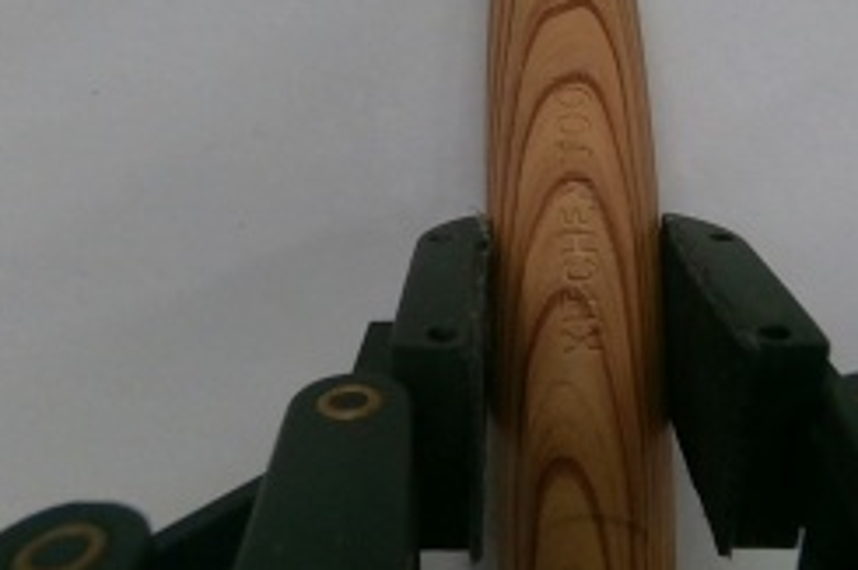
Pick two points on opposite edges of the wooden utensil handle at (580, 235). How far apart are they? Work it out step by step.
Actual size ~ 2.0 cm
Edges: (492, 238), (657, 234)
Size in the image = sqrt((657 - 492)**2 + (238 - 234)**2) = 165 px
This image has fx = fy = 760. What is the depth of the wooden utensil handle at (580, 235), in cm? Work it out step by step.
Depth = focal length * actual size / size in the image = 760 * 2.0 / 165 = 9.2 cm
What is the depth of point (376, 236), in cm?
11.6
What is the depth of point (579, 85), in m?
0.09
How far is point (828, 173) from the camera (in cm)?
11.8
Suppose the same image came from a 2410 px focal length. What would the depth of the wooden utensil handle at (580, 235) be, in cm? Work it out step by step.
Depth = focal length * actual size / size in the image = 2410 * 2.0 / 165 = 29.2 cm
